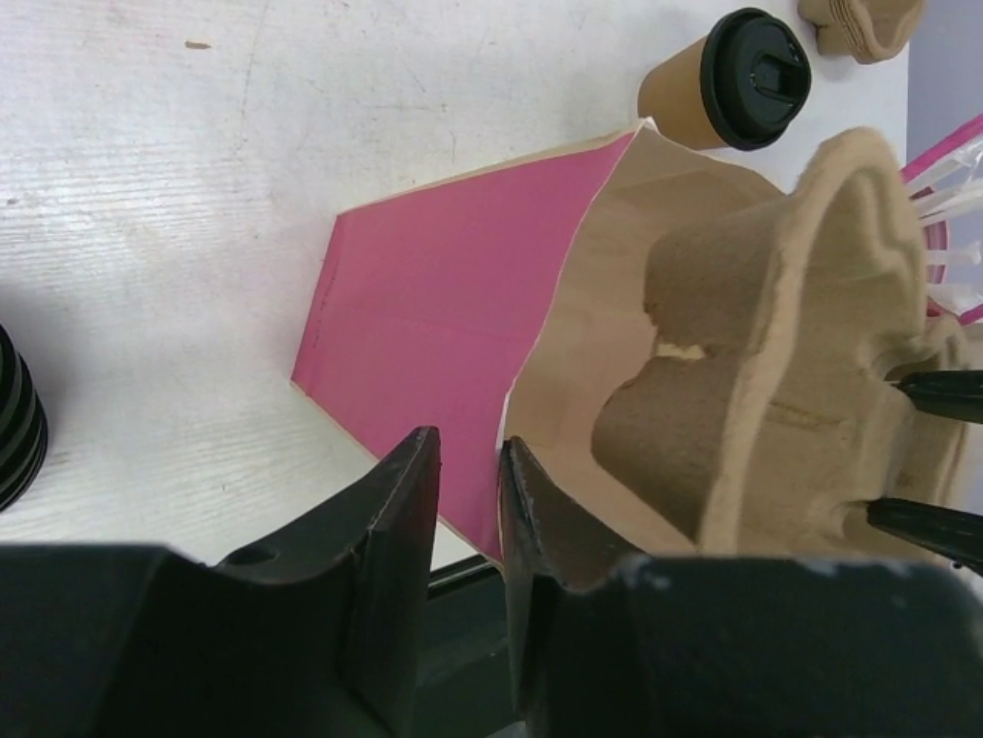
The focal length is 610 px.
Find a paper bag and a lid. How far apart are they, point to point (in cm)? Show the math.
Paper bag: at (446, 275), depth ≈ 21.1 cm
Lid: at (756, 76), depth ≈ 39.0 cm
Difference across the image ≈ 24.8 cm
Depth difference = 39.0 - 21.1 = 17.9 cm
Straight-line distance = sqrt(difference across the image^2 + depth difference^2) = sqrt(24.8^2 + 17.9^2) = 30.6 cm
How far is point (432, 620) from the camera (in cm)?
44.0
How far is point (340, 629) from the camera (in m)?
0.059
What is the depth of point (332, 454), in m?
0.388
